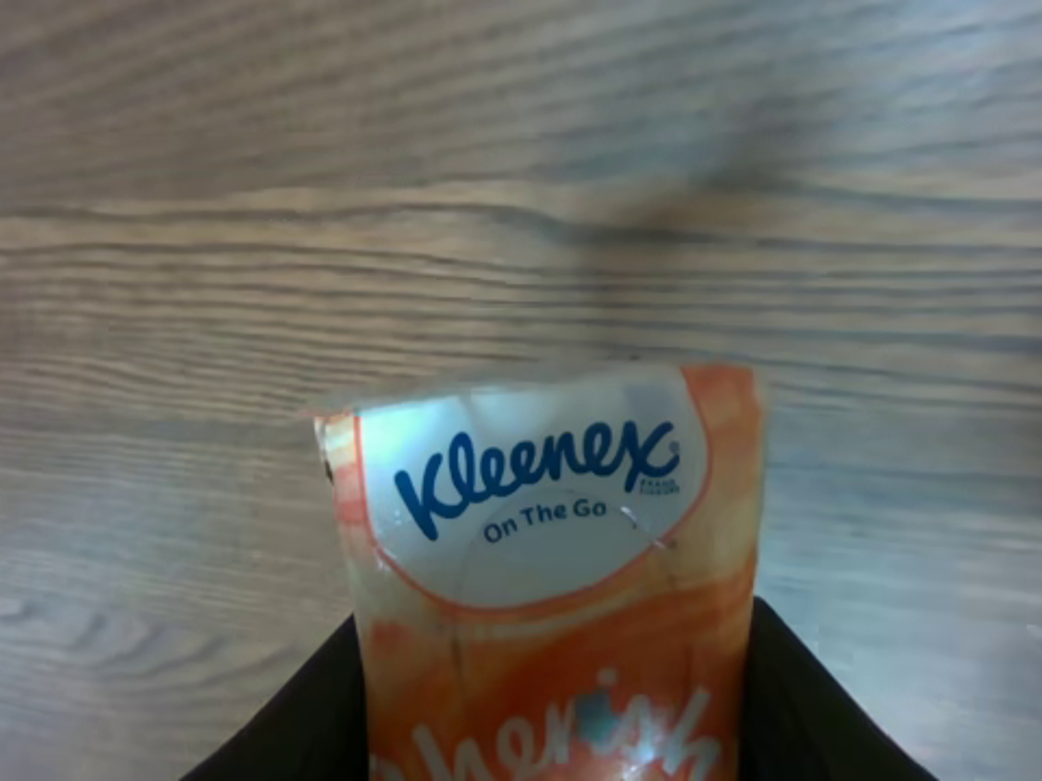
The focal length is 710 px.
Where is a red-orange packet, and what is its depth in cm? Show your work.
Location: (548, 500)
Edge pixels: (350, 572), (754, 572)
Apparent span = 754 - 350 = 404 px
Actual span ≈ 4.4 cm
Depth = focal length × actual span / apparent span = 710 × 4.4 / 404 = 7.7 cm
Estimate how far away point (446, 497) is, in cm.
7.3
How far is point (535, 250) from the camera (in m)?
0.185
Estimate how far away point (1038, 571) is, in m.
0.175
